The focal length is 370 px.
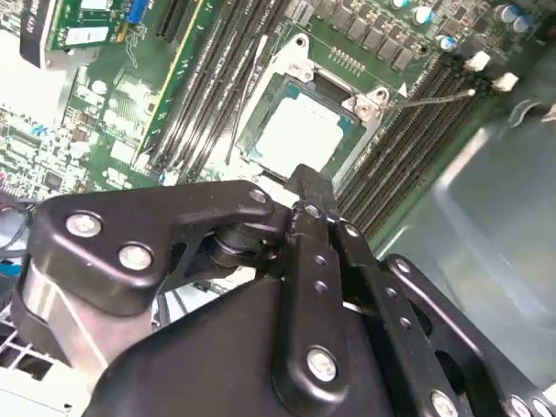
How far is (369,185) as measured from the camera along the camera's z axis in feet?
0.789

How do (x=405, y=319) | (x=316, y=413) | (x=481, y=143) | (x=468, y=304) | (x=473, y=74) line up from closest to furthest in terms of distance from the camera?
(x=316, y=413) < (x=405, y=319) < (x=468, y=304) < (x=473, y=74) < (x=481, y=143)

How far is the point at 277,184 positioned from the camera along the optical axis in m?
0.240

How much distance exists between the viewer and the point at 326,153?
0.227 m

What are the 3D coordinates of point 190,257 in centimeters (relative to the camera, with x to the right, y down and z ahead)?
(-2.5, 1.4, 10.3)

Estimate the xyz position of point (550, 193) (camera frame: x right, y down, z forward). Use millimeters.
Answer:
(120, -6, 157)

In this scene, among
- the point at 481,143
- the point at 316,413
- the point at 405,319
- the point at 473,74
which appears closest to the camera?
the point at 316,413

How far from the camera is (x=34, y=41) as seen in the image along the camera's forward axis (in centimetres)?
14.7

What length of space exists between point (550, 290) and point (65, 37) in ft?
0.713

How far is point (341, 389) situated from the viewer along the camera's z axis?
0.202ft

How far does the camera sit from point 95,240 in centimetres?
6.9

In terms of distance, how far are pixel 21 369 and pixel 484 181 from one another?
310 mm

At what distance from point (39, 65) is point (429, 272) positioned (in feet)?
0.707

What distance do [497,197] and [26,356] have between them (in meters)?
0.309

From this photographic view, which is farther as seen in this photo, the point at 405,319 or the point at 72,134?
the point at 72,134

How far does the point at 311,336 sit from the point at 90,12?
0.551ft

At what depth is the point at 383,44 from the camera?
0.200 metres

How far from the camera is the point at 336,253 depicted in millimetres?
104

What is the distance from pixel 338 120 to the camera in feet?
0.717

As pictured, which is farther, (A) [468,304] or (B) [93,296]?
(A) [468,304]

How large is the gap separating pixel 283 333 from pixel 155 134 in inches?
7.12

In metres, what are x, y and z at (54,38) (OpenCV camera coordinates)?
(-0.090, -0.068, 0.146)

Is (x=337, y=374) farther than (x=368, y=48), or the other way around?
(x=368, y=48)
